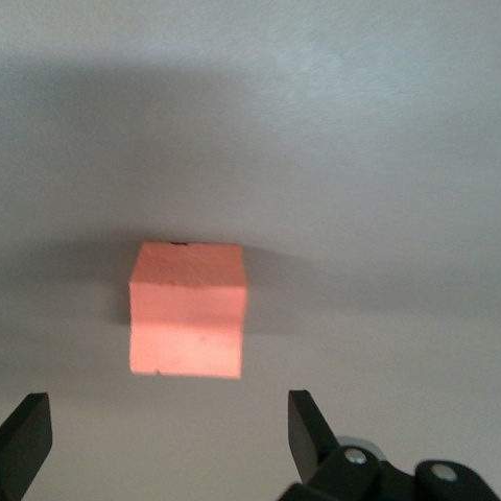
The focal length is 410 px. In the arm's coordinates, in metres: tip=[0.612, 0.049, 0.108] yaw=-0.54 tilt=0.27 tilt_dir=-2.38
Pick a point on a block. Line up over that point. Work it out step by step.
Block: at (186, 309)
Going straight down, the gripper lands at: (185, 314)
Offset right in the image ≈ 0.001 m
Offset up in the image ≈ 0.003 m
Image right, in the arm's axes = (cos(yaw), sin(yaw)) = (cos(-0.54), sin(-0.54)) = (0.858, -0.514)
Image up, in the arm's axes = (-sin(yaw), cos(yaw)) = (0.514, 0.858)
Move = offset right × image right + offset up × image up = 0.001 × (0.858, -0.514) + 0.003 × (0.514, 0.858) = (0.002, 0.002) m
Target = tip + move = (0.612, 0.049) + (0.002, 0.002) = (0.614, 0.051) m
Length of the move = √(0.002² + 0.002²) = 0.003 m
Lined up already (within 0.02 m)? 0.003 < 0.02, so yes
